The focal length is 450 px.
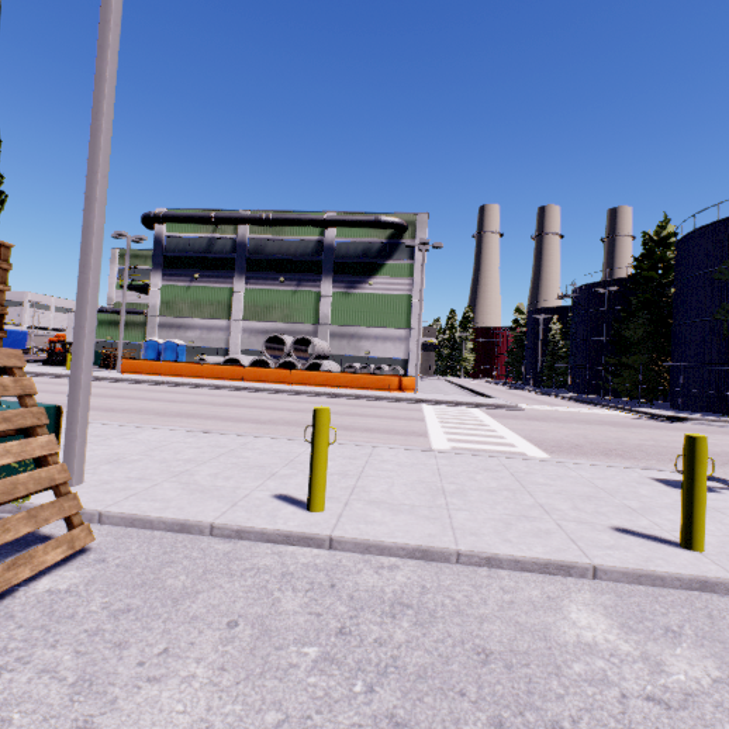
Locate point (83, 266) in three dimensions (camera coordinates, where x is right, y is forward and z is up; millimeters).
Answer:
(-3534, 5562, 1242)

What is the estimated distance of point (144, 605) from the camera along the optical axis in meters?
3.37

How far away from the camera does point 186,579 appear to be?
3.80 metres

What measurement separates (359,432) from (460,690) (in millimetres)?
10420

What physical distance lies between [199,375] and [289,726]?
30.7 meters

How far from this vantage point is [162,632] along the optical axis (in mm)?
3073

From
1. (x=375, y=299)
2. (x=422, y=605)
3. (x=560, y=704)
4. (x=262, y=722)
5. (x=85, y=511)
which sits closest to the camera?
(x=262, y=722)

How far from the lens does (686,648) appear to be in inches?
131

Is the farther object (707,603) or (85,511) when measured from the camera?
(85,511)

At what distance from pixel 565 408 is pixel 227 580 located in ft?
90.4

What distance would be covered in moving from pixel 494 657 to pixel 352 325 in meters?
36.3

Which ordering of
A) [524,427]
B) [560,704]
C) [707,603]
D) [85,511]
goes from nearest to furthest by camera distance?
[560,704] → [707,603] → [85,511] → [524,427]

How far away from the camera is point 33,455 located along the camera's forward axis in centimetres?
393

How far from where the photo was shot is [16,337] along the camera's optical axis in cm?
4558

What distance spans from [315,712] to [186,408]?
49.2 ft

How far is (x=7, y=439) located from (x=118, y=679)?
3.75 m

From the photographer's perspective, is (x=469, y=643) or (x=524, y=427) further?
(x=524, y=427)

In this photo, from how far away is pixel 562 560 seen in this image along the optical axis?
4.34 metres

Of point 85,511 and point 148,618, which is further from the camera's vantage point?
point 85,511

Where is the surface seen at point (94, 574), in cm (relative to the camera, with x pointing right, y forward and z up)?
(-224, 377, -173)

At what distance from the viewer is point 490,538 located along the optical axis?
4786 millimetres

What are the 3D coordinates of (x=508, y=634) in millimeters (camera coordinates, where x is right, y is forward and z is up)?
(1034, 3339, -1931)

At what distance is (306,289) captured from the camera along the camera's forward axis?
39596 mm
